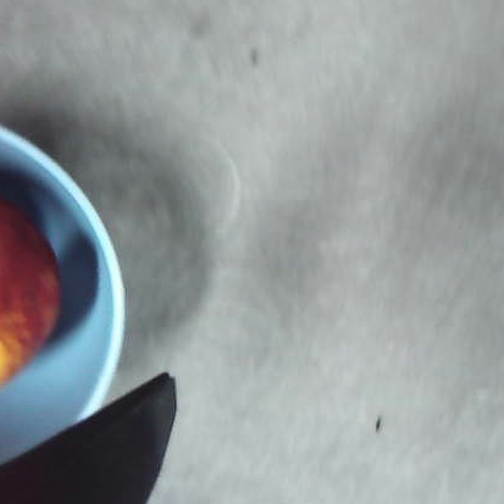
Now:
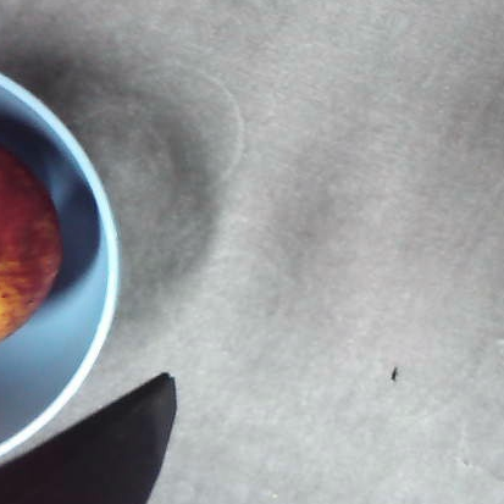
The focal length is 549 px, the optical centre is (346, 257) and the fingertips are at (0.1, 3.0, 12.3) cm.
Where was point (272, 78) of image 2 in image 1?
[269, 143]
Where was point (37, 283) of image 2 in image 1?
[37, 333]
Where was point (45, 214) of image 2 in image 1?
[47, 265]
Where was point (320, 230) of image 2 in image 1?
[310, 284]
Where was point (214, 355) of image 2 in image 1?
[202, 405]
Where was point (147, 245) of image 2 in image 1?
[142, 296]
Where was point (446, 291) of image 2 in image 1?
[428, 344]
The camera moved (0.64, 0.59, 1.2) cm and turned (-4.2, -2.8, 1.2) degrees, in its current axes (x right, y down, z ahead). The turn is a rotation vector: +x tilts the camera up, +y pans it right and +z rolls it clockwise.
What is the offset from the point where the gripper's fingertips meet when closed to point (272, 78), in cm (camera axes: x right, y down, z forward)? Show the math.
Same point in image 1: (269, 143)
Lens distortion: small
Without the rotation = (269, 143) rotated by (4.2, 2.8, -1.2) degrees = (292, 102)
Disparity in y = 102 - 78 = 24 px
Pixels from centre = 102 - 257 = -155 px
Depth = (focal length * move down - pixels from centre * move ahead) / disparity = (549 * 0.59 - (-155) * 1.2) / 24 = (323.91 - (-186)) / 24 = 509.91 / 24 = 21.2 cm
Right of the camera = (x - centre x) * depth / focal length = (272 - 346) * 21.2 / 549 = -2.9 cm
Down from the camera = (y - centre y) * depth / focal length = (78 - 257) * 21.2 / 549 = -6.9 cm
From the fingertips = (right, down, depth) - fingertips = (-2.9, -6.9, 21.2) - (0.1, 3.0, 12.3) = (-3.0, -9.9, 8.9) cm
Would closing now pinch that exact spot? no
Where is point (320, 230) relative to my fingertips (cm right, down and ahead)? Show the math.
Same point in image 1: (310, 284)
Lens distortion: small
Without the rotation = (310, 284) rotated by (4.2, 2.8, -1.2) degrees = (337, 244)
Disparity in x = 337 - 320 = 17 px
Pixels from centre = 337 - 346 = -9 px
Depth = (focal length * move right - pixels from centre * move ahead) / disparity = (549 * 0.64 - (-9) * 1.2) / 17 = (351.36 - (-10.8)) / 17 = 362.16 / 17 = 21.3 cm
Right of the camera = (x - centre x) * depth / focal length = (320 - 346) * 21.3 / 549 = -1.0 cm
Down from the camera = (y - centre y) * depth / focal length = (230 - 257) * 21.3 / 549 = -1.0 cm
From the fingertips = (right, down, depth) - fingertips = (-1.0, -1.0, 21.3) - (0.1, 3.0, 12.3) = (-1.1, -4.0, 9.0) cm
Would closing now pinch that exact spot? no
